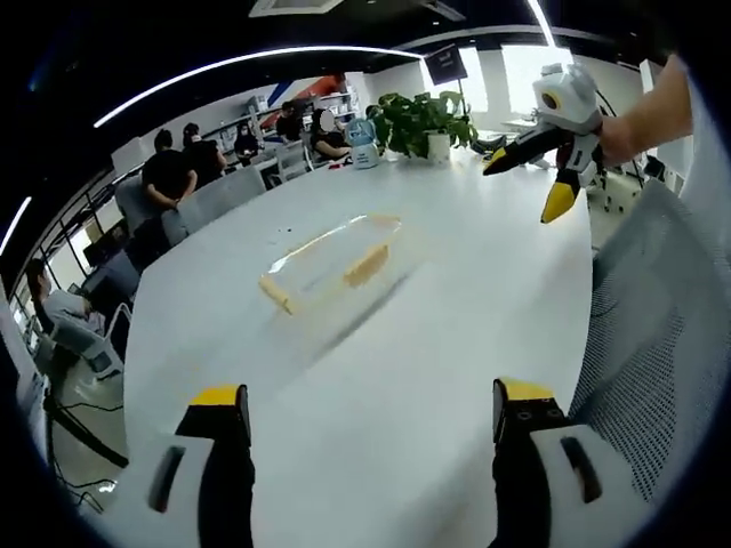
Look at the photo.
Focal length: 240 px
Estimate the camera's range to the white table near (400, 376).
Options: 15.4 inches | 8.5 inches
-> 8.5 inches
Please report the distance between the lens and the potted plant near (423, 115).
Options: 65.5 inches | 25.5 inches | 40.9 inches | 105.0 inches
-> 25.5 inches
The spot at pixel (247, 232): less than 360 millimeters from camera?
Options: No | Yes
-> No
